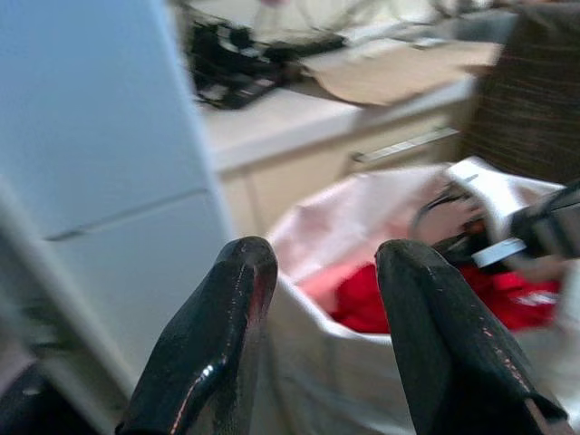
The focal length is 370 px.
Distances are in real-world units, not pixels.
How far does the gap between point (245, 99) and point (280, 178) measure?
0.18 meters

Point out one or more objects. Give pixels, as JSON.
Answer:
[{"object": "pale counter", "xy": [300, 114]}]

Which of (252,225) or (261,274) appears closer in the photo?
(261,274)

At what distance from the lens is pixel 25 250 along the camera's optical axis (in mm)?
254

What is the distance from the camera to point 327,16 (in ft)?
2.98

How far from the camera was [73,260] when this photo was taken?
0.28 m

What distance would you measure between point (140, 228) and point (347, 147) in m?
0.41

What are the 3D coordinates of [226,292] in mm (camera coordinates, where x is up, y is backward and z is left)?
(-14, -71, 13)

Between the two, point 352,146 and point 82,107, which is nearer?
point 82,107

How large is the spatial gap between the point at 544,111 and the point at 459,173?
0.891ft

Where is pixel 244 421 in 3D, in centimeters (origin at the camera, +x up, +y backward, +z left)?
(-4.0, -7.1, 0.9)

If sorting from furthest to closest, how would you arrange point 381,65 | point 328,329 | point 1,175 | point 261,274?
point 381,65, point 328,329, point 1,175, point 261,274

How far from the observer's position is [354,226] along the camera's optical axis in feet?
1.80

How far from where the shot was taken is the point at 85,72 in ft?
0.73

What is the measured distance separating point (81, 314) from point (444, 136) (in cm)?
61.3

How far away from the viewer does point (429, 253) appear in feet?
0.28

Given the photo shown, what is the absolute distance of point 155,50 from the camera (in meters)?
0.24

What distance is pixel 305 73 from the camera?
741 millimetres
